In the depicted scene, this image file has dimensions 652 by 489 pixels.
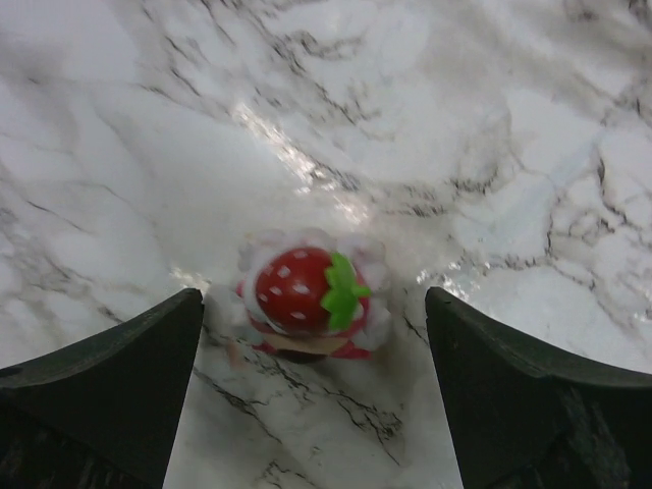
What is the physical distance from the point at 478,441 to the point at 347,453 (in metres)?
0.07

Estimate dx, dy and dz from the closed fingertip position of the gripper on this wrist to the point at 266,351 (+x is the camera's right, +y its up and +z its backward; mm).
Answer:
(-18, -21, -4)

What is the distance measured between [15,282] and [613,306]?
23.8 centimetres

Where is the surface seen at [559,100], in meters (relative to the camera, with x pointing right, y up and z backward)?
(0.092, 0.058, -0.157)

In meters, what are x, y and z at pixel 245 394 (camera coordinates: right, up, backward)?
(-0.033, -0.057, -0.155)

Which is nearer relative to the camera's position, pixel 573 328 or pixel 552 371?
pixel 552 371

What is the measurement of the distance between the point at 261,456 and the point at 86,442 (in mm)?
88

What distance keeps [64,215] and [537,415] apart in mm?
178

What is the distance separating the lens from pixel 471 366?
102 millimetres

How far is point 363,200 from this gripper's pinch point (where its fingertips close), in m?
0.04

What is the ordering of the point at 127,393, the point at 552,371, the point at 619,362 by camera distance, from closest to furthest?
1. the point at 552,371
2. the point at 127,393
3. the point at 619,362

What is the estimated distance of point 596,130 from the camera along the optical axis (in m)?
0.16

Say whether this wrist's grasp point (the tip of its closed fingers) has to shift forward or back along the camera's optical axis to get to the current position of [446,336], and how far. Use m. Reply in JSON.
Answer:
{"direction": "back", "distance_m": 0.025}

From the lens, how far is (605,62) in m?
0.16

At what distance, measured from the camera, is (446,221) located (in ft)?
0.51

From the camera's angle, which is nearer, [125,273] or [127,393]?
[127,393]

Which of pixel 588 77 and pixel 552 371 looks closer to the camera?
pixel 552 371

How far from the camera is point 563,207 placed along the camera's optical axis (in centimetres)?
15.5

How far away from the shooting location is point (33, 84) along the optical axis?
0.17m

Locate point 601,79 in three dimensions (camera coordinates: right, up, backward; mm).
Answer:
(109, 66, -157)

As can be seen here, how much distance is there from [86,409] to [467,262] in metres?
0.13

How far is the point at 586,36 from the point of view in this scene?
159 millimetres

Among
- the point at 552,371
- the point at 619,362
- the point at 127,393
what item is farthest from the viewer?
the point at 619,362

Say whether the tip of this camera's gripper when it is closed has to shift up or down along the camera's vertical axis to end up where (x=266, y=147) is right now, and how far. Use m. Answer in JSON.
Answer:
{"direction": "up", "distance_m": 0.060}

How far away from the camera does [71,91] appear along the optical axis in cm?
16.7

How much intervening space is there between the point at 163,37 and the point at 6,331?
0.450 feet

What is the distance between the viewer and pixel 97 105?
166 millimetres
